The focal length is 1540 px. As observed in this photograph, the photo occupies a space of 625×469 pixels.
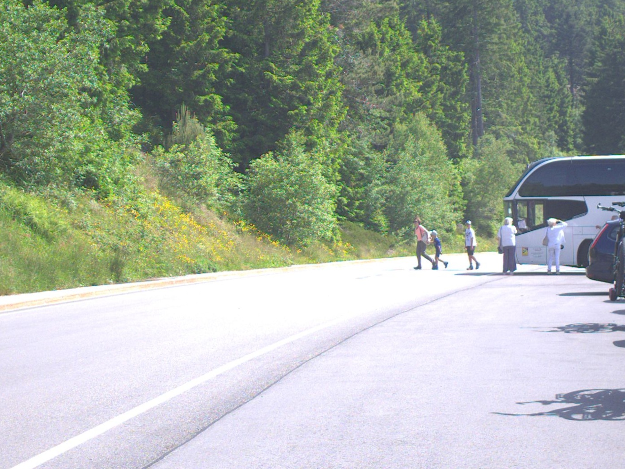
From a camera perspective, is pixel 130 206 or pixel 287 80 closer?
pixel 130 206

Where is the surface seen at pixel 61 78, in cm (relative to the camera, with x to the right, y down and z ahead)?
(-739, -455, 4538)

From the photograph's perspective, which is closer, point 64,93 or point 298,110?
point 64,93

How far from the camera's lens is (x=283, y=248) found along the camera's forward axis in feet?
196

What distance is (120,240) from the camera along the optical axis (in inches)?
1789

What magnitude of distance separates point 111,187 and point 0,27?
24.5 ft

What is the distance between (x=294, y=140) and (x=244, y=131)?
2681 mm

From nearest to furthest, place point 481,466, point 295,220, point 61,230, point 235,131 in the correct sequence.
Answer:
point 481,466, point 61,230, point 295,220, point 235,131

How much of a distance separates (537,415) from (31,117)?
110 feet

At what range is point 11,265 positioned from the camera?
3558cm

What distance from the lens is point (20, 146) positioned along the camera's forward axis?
4474cm

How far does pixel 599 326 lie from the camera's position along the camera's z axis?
20.2m

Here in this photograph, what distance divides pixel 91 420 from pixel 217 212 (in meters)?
48.6

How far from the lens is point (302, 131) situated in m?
71.6

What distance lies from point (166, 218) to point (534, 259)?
13.5m

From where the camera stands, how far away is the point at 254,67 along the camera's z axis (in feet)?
235

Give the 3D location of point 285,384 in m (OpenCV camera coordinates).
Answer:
(-0.23, 1.31, 13.58)

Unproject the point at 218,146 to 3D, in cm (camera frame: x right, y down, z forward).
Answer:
(-375, -348, 6172)

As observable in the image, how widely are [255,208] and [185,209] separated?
9157mm

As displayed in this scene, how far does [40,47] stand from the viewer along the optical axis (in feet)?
137

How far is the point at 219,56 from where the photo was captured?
233 ft

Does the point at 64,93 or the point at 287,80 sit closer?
the point at 64,93

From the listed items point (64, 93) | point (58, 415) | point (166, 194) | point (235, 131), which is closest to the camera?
point (58, 415)
